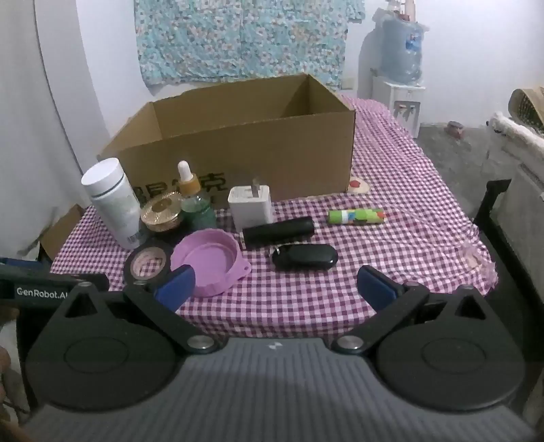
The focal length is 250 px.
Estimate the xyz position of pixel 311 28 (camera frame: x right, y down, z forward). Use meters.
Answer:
(0.230, -1.183, 1.236)

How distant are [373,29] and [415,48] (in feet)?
1.09

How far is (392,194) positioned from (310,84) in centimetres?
27.0

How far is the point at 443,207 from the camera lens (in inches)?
13.18

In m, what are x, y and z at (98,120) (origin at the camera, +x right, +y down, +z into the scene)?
(-0.864, -0.481, 0.956)

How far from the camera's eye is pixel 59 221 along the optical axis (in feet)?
3.20

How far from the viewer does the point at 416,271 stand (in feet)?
0.85

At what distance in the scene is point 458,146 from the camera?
141.1 centimetres

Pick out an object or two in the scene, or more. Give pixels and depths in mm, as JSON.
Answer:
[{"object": "green tube", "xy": [355, 217], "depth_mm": 327}, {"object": "green dropper bottle", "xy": [194, 201], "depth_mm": 328}, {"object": "pink lid", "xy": [211, 262], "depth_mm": 325}, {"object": "open cardboard box", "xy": [238, 150], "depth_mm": 314}, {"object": "black key fob", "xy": [304, 257], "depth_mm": 297}, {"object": "white bottle", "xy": [112, 204], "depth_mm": 305}]

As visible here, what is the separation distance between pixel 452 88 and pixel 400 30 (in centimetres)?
72.7

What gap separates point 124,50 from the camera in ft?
3.42

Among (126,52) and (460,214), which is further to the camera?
(126,52)

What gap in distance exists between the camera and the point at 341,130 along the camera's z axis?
0.31 metres

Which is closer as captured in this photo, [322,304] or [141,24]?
[322,304]

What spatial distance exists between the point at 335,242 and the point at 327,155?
11.7 centimetres

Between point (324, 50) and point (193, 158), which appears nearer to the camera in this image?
point (193, 158)

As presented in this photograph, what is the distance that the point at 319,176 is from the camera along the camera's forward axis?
0.36 meters

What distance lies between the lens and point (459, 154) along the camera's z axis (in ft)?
4.43
